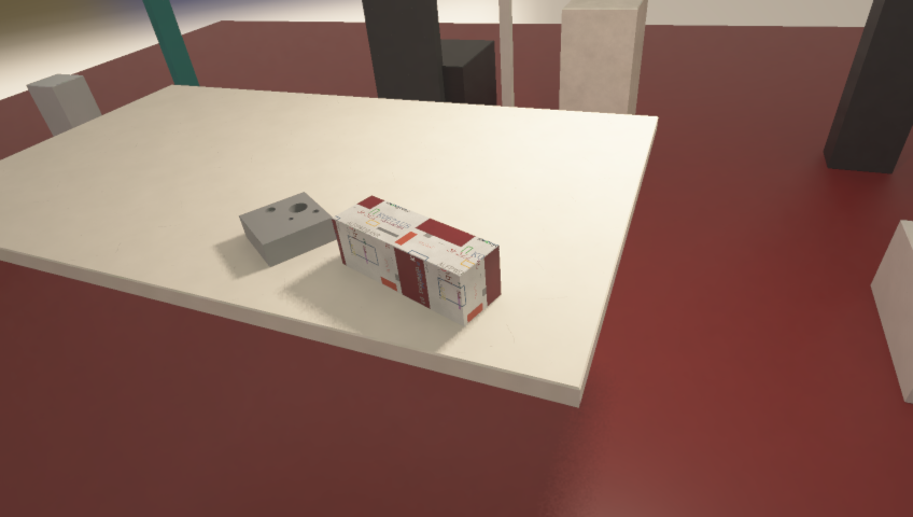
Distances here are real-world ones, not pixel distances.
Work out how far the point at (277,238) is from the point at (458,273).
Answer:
11.5 inches
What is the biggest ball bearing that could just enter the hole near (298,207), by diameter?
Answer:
1.1 inches
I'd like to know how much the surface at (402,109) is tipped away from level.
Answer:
0°
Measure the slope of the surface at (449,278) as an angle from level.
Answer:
89°
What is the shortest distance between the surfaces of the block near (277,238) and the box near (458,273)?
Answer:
2.1 inches
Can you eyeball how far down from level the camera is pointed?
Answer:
36°
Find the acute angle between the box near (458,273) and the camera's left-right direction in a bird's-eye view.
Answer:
40°
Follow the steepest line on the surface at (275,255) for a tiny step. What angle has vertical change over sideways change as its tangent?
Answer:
90°
